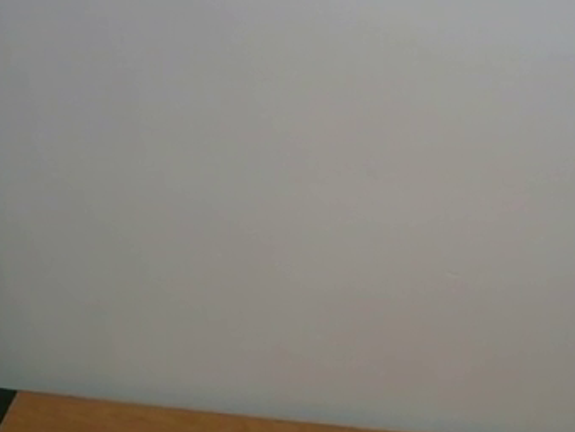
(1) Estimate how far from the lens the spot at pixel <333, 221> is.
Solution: About 61.0 centimeters.
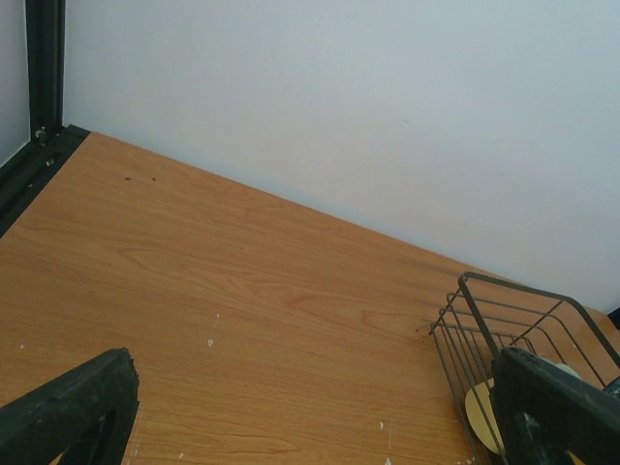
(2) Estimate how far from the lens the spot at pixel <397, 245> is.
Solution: About 68.2 centimeters.
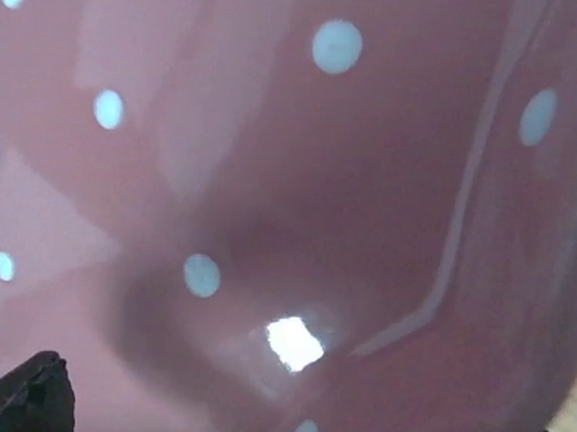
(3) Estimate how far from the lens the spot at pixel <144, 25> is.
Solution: About 11.6 centimeters.
